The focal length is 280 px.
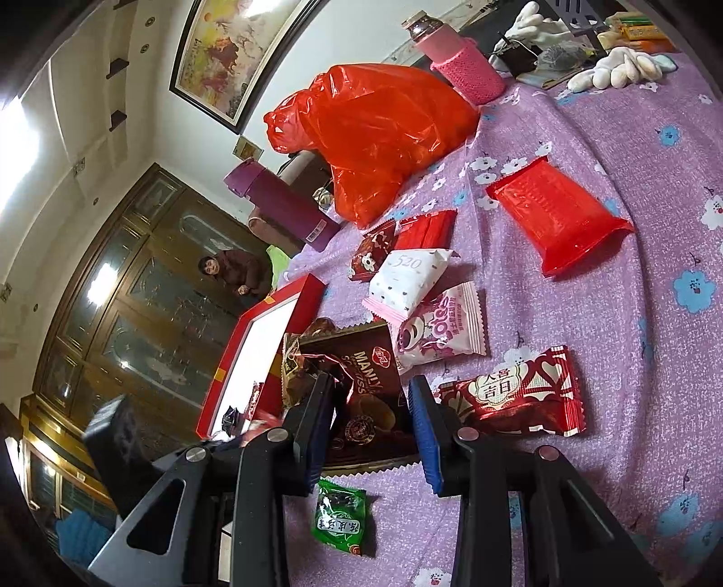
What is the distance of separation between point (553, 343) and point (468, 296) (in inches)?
2.43

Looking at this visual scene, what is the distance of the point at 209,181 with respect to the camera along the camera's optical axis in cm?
265.9

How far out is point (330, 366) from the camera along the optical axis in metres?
0.12

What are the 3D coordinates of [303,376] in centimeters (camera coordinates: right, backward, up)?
(-5.6, -23.1, -5.6)

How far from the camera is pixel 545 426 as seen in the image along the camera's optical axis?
0.09 m

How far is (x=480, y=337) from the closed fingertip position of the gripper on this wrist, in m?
0.07

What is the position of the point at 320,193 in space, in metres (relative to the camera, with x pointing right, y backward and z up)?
(-0.272, -1.453, 0.666)

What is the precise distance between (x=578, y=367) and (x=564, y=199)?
0.10 meters

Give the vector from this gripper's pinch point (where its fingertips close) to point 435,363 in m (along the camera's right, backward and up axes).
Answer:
(0.040, -0.039, 0.004)

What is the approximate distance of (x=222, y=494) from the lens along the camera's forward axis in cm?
5.9

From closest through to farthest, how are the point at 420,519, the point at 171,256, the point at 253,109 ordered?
1. the point at 420,519
2. the point at 253,109
3. the point at 171,256

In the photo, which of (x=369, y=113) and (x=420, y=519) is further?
(x=369, y=113)

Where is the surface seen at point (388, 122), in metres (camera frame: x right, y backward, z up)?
(0.026, -0.300, 0.245)

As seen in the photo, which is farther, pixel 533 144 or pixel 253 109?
pixel 253 109

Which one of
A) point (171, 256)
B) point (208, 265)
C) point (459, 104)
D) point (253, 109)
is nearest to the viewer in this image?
point (459, 104)

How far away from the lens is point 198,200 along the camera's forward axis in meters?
2.81

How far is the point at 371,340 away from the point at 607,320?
113mm

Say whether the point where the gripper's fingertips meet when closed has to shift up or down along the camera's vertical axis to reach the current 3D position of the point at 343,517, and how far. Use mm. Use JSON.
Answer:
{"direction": "down", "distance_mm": 85}

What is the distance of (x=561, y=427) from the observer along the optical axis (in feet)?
0.27

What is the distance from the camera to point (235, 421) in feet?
1.11

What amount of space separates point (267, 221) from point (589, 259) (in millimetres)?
1438

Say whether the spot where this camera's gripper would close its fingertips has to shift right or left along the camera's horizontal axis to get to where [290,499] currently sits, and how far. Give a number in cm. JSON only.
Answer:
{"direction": "left", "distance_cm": 6.7}

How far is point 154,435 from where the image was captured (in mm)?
2174

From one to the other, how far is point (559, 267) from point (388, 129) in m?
0.29

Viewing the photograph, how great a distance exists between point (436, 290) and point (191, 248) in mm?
3400

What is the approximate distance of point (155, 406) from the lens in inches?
88.61
